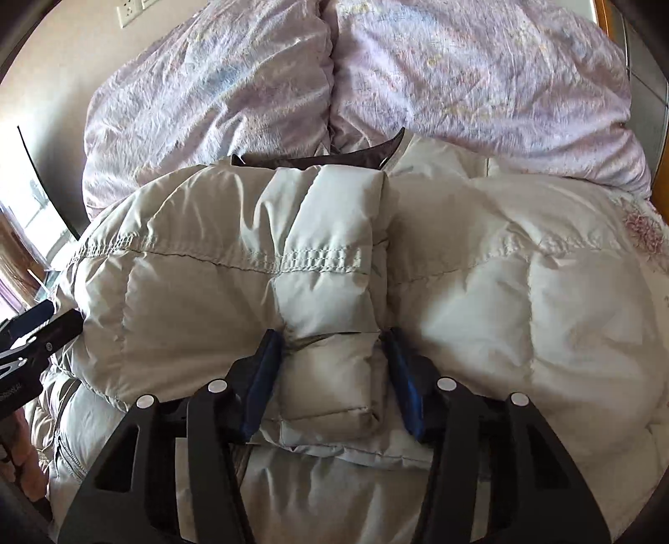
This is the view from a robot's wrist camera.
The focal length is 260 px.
* **the spot at pixel (x=200, y=123) distance to camera:** 27 cm
* **the spot at pixel (x=384, y=238) camera depth:** 13 cm
* **the spot at pixel (x=289, y=368) depth from viewpoint:** 11 cm
* **the spot at pixel (x=388, y=337) depth from viewpoint:** 11 cm
* **depth to the spot at pixel (x=517, y=304):** 10 cm
